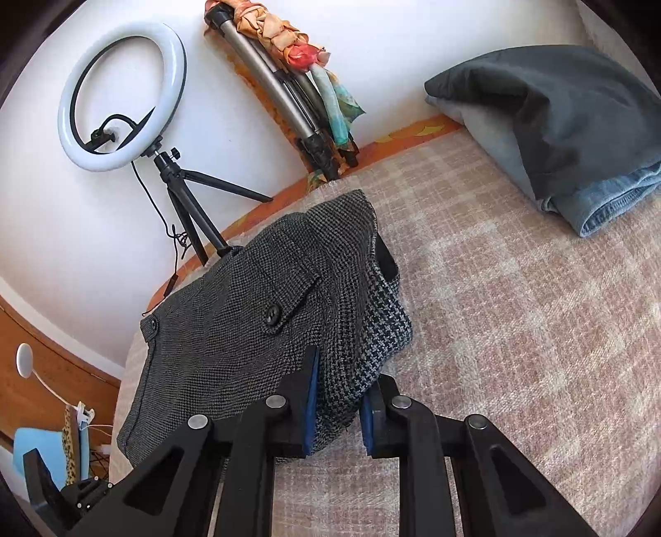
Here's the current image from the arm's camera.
what is distance of the pants seen at (255, 314) to the camera
The pants seen at (255, 314) is at a depth of 20.2 centimetres.

what is distance of the folded tripod seen at (289, 107) to the camera
The folded tripod seen at (289, 107) is at a depth of 23.5 centimetres.

what is distance of the bed cover seen at (516, 310) to the camera
The bed cover seen at (516, 310) is at a depth of 12.1 centimetres.

what is distance of the spot at (325, 242) to the camera
The spot at (325, 242) is at a depth of 17.6 centimetres.

